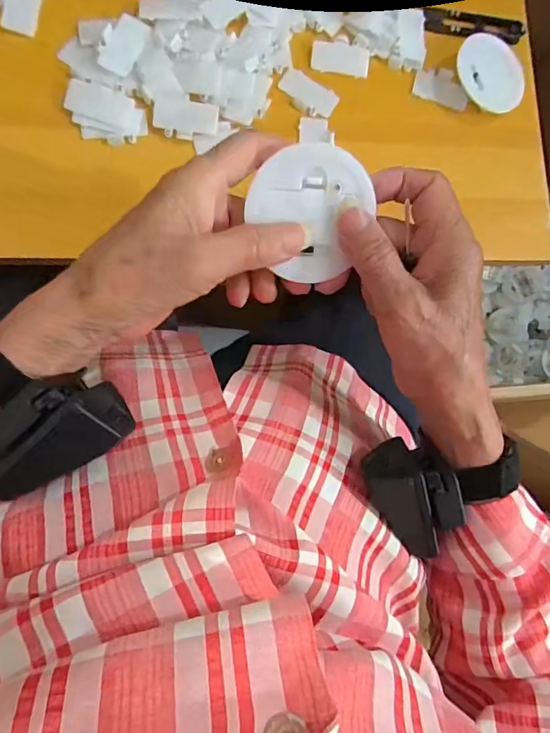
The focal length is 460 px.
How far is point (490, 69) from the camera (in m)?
0.378
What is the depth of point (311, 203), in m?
0.233
